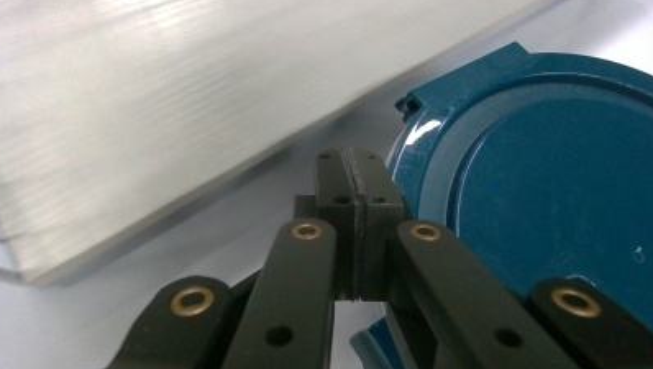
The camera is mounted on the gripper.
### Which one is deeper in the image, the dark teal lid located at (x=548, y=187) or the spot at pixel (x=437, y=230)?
dark teal lid located at (x=548, y=187)

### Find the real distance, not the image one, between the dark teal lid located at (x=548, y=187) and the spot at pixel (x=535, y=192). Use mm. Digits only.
5

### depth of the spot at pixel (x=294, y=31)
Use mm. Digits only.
186

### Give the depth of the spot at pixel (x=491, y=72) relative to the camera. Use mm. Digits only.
131

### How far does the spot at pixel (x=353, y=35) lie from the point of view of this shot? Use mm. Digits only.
191

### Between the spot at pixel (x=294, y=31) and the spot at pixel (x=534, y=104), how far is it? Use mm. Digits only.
120

